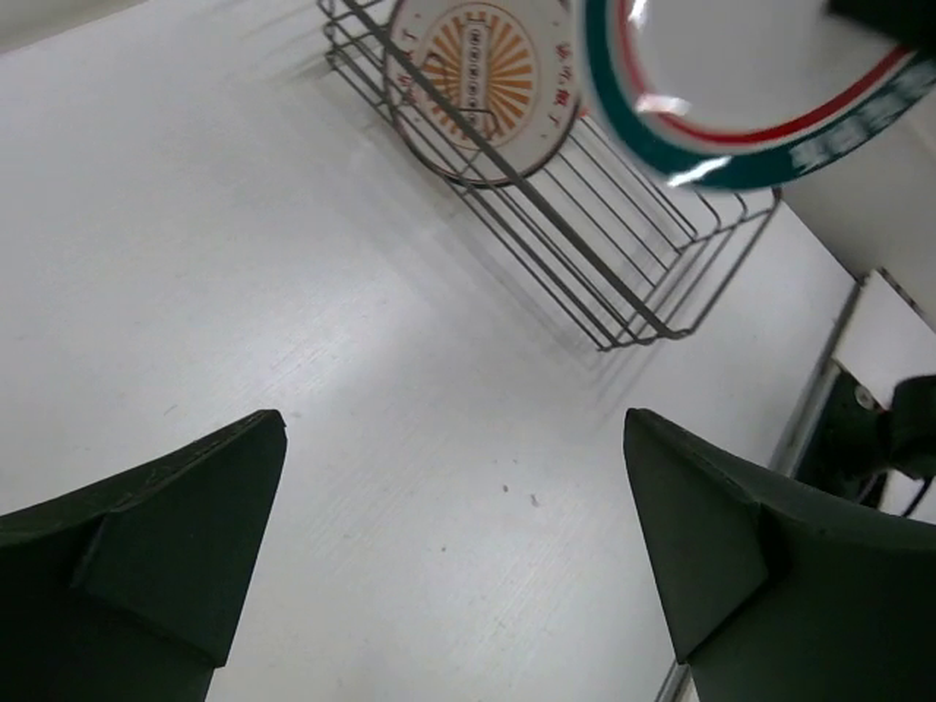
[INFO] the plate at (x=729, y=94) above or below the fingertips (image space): above
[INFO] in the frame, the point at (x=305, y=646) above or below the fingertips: below
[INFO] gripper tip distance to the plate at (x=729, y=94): 224mm
